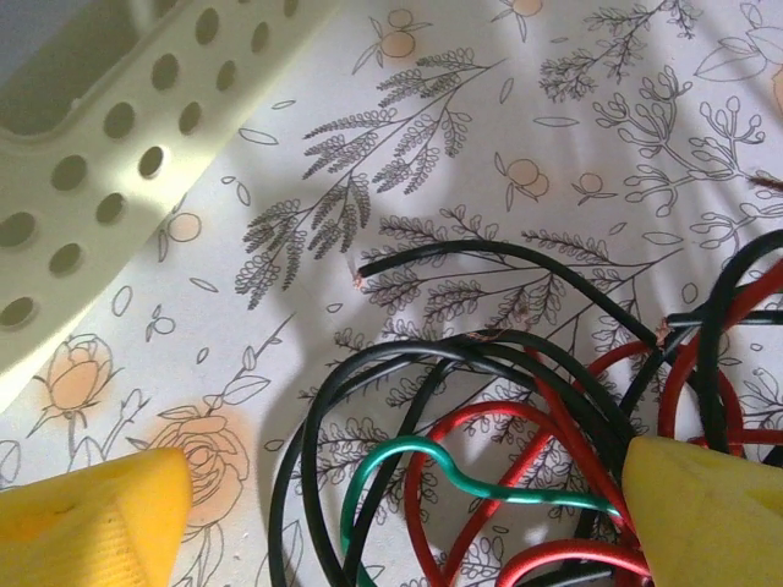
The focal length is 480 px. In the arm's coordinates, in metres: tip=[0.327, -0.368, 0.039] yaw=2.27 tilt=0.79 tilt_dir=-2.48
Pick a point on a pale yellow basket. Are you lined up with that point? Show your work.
Pale yellow basket: pixel (99, 162)
Going straight down, the gripper lands at: (402, 467)
Gap right in the image: about -0.063 m
Gap up in the image: about 0.061 m
Image right, in the arm's axes = (cos(yaw), sin(yaw)) = (cos(2.27), sin(2.27)) = (-0.644, 0.765)
Image up, in the arm's axes = (-sin(yaw), cos(yaw)) = (-0.765, -0.644)
Move = gap right * image right + gap up * image up = -0.063 * (-0.644, 0.765) + 0.061 * (-0.765, -0.644) = (-0.006, -0.087) m
New position = tip + move = (0.327, -0.368) + (-0.006, -0.087) = (0.321, -0.455) m
Length of the move = sqrt((-0.006)^2 + (-0.087)^2) = 0.087 m
Lined up (within 0.02 m)? 0.087 >= 0.02, so no
